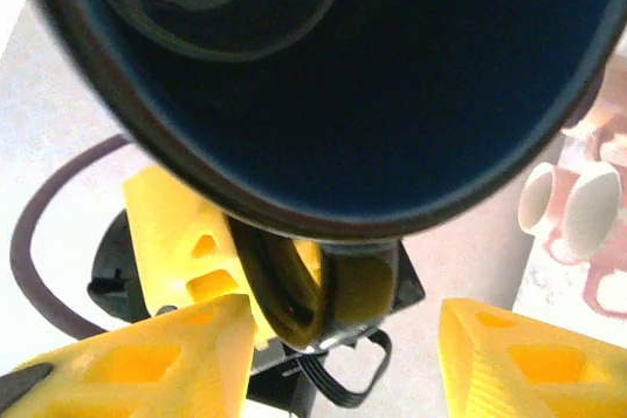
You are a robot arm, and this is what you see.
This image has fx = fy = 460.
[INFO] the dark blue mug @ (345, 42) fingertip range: 2.7 inches.
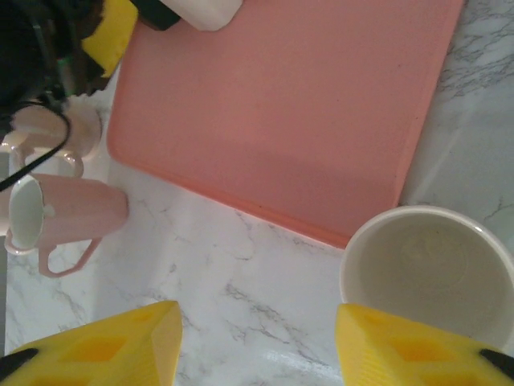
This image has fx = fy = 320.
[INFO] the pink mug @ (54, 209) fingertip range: 12.8 inches.
